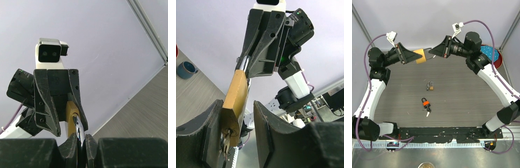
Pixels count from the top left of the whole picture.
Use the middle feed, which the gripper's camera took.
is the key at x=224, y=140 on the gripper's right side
No
